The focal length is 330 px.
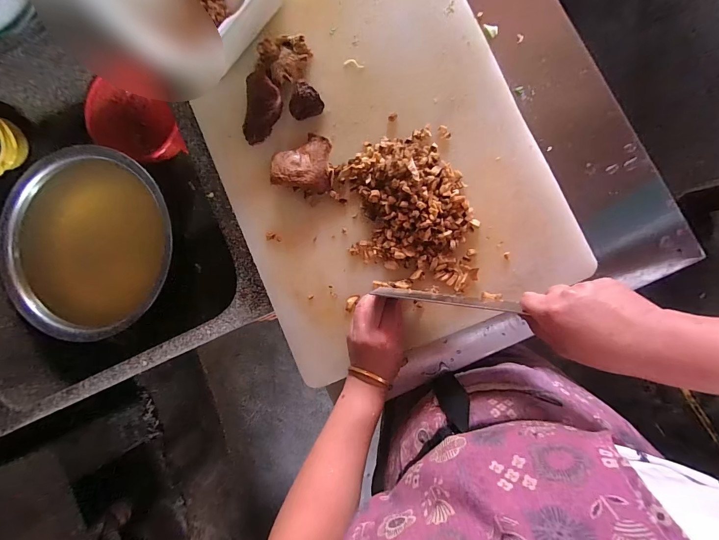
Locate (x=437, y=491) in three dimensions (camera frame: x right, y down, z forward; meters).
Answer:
(0.055, 0.155, 0.232)

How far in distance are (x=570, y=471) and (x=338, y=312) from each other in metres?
0.293

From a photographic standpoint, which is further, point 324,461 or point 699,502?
point 324,461

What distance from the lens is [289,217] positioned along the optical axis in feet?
1.476

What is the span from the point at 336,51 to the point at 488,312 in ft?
1.313

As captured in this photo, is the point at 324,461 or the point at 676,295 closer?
the point at 324,461

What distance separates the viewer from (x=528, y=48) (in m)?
0.429

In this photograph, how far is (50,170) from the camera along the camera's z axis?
0.613m

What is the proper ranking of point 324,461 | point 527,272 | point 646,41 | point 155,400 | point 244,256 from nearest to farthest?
point 324,461, point 527,272, point 244,256, point 155,400, point 646,41

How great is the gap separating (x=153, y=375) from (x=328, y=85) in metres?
1.130

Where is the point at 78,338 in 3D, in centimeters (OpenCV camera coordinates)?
(-49.3, 12.0, 58.0)

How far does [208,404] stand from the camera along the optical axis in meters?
1.252

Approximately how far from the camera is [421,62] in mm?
437

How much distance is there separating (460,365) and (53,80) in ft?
2.832

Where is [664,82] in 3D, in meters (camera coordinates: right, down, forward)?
(1.169, -0.719, 1.266)

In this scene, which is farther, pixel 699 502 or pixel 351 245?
pixel 351 245

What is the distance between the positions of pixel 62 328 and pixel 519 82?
845 mm

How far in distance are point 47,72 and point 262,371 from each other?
42.47 inches

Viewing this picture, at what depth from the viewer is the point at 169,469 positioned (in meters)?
1.041

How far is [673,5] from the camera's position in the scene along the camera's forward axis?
1174 mm

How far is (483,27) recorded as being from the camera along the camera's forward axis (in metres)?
0.435

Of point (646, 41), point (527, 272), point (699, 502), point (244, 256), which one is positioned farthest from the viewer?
point (646, 41)

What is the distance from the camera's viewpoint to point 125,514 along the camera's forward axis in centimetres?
96.1
